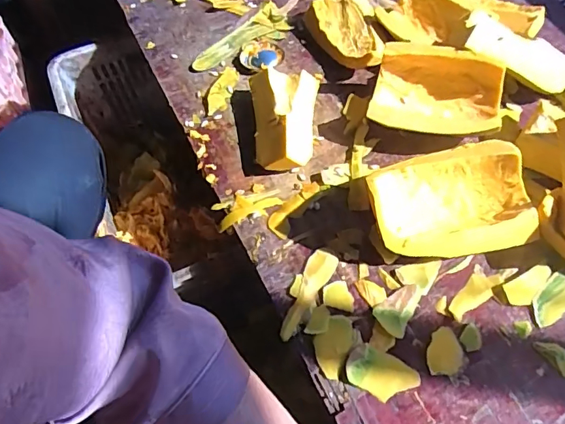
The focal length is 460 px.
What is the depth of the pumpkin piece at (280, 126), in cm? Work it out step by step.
Opposite edges: (274, 69), (275, 171)
Actual size ~ 13.6 cm
Apparent size = sqrt((275 - 274)**2 + (171 - 69)**2) = 102 px
Distance from the camera = focal length * actual size / apparent size = 460 * 13.6 / 102 = 61.3 cm
